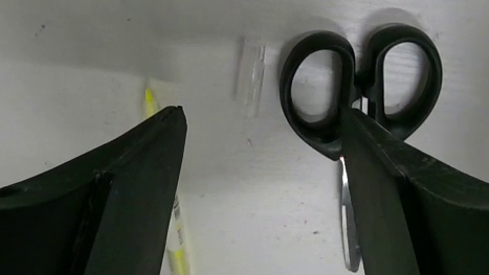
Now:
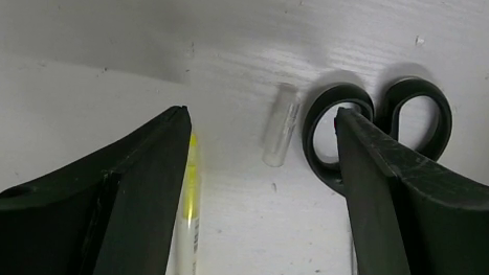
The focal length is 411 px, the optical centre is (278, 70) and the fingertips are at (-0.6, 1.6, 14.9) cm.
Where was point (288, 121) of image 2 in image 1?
[256, 65]
